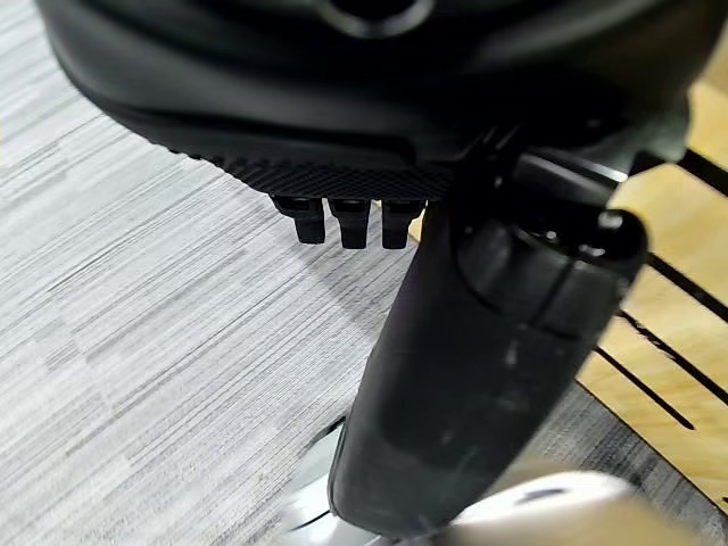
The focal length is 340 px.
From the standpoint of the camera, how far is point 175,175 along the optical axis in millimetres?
866

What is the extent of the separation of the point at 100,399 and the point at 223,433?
25.1 centimetres

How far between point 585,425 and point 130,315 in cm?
88.7

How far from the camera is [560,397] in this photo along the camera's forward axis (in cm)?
6.2

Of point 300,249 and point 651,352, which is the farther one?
point 300,249

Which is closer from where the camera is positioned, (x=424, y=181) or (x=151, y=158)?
(x=424, y=181)

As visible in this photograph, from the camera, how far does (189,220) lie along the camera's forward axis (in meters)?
0.806

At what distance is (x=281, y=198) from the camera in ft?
0.380

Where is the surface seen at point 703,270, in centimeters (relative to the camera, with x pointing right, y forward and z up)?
(25.4, 27.5, 1.5)

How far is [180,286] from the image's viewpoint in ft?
2.404

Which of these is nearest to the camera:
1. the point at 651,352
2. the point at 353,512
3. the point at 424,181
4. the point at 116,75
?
the point at 116,75

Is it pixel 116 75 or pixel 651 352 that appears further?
pixel 651 352

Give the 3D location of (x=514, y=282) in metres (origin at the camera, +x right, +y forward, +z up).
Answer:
(0.019, 0.050, 0.001)

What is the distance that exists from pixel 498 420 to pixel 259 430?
24.98 inches

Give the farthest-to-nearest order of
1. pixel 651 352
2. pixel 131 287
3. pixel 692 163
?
pixel 131 287 → pixel 651 352 → pixel 692 163

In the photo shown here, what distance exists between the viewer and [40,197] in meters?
0.857

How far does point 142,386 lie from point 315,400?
0.330 m

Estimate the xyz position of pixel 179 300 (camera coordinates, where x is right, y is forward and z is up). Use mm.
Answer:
(-424, 718, -26)

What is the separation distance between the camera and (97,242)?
790 millimetres

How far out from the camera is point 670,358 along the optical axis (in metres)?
0.361

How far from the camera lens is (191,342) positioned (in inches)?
26.72

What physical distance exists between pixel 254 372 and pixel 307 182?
640 millimetres
